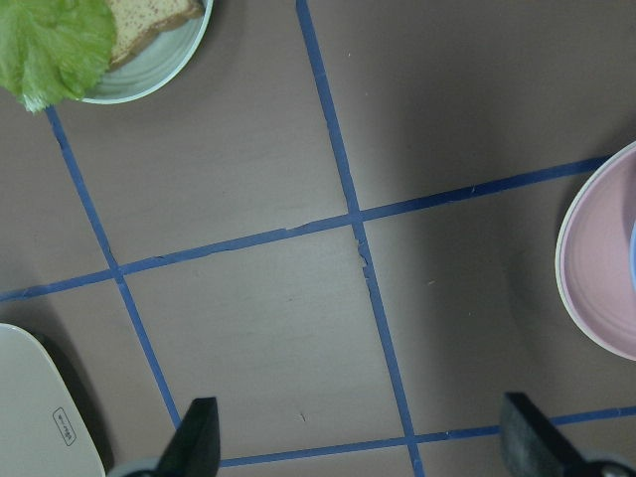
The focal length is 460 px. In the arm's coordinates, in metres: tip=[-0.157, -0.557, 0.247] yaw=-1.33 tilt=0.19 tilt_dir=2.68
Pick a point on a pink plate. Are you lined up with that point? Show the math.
Pink plate: pixel (592, 245)
Where the gripper would land: (371, 231)
Error right in the picture ≈ 0.180 m
Error up in the picture ≈ -0.007 m
Picture right, in the arm's axes = (cos(yaw), sin(yaw)) = (cos(-1.33), sin(-1.33)) = (0.238, -0.971)
Picture up, in the arm's axes = (-sin(yaw), cos(yaw)) = (0.971, 0.238)
Move = error right × picture right + error up × picture up = 0.180 × (0.238, -0.971) + (-0.007) × (0.971, 0.238) = (0.036, -0.176) m
Goal = tip + move = (-0.157, -0.557) + (0.036, -0.176) = (-0.121, -0.733) m
Distance to move = √(0.036² + (-0.176)²) = 0.180 m
Lined up (within 0.02 m)? 0.180 ≥ 0.02, so no
